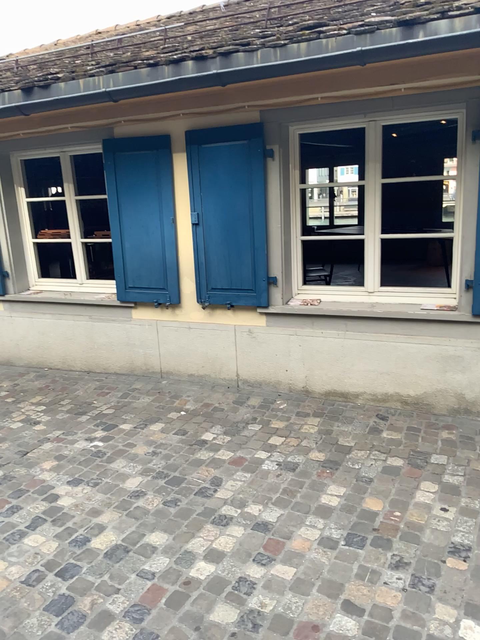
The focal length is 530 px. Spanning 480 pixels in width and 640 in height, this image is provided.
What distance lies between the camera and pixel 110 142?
13.1 feet

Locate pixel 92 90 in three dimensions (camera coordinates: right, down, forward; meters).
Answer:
(-0.98, -1.49, 3.56)

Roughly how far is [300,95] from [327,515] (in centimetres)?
233

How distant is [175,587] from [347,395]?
2.00 meters

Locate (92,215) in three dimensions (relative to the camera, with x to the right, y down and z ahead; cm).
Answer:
(-125, -84, 454)

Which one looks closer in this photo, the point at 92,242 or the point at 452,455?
the point at 452,455

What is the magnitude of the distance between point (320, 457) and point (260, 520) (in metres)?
0.66

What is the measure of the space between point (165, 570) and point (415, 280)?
246 cm

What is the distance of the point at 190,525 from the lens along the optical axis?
96.9 inches

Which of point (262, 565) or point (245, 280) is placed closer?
point (262, 565)

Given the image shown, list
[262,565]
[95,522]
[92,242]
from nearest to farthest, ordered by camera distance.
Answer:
[262,565], [95,522], [92,242]

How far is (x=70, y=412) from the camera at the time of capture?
12.5 feet

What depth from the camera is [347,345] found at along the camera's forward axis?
12.0 ft

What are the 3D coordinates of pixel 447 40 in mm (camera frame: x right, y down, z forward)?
(1072, -1403, 2729)

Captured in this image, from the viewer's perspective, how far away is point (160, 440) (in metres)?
3.31

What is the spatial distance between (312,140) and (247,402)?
73.8 inches

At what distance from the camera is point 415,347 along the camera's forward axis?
346cm

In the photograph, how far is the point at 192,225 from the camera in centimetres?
388

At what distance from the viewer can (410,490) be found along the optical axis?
2.65 m

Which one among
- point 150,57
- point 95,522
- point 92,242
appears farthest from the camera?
point 92,242

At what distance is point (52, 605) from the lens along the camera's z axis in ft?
6.66

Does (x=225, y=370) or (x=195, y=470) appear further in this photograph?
(x=225, y=370)

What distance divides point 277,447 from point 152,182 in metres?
2.14
